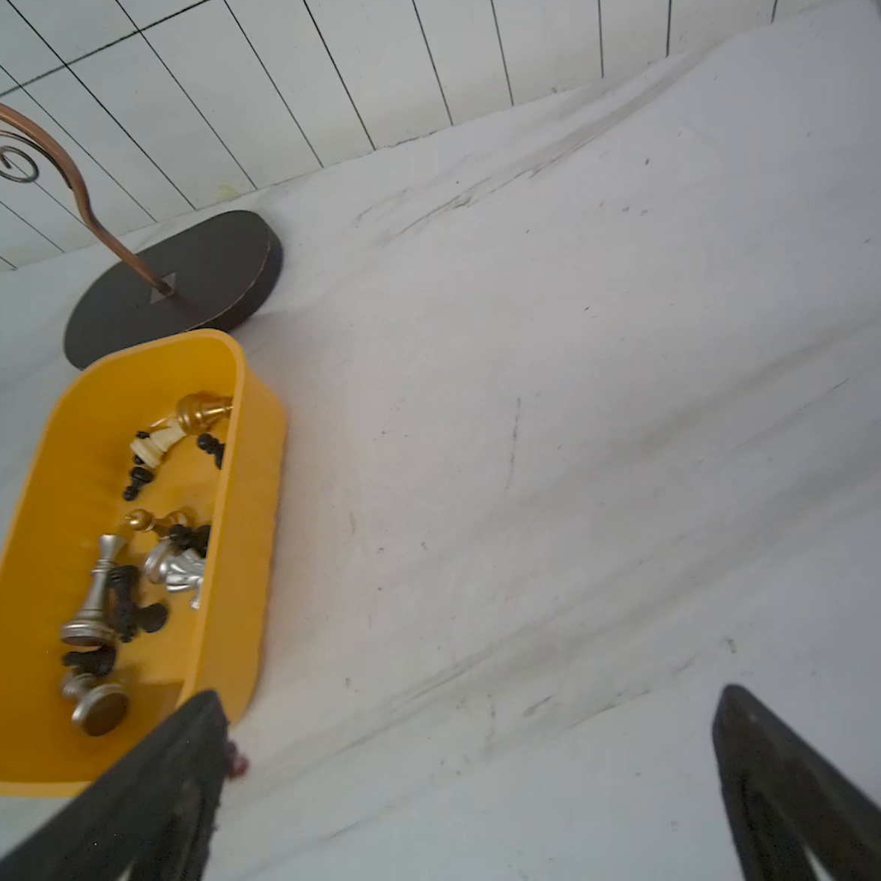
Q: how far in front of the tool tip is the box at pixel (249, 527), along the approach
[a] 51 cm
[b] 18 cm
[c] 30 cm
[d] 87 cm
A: b
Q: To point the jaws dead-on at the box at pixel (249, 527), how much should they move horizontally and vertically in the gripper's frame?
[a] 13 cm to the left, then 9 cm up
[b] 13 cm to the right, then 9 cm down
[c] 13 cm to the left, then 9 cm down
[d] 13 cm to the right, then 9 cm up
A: c
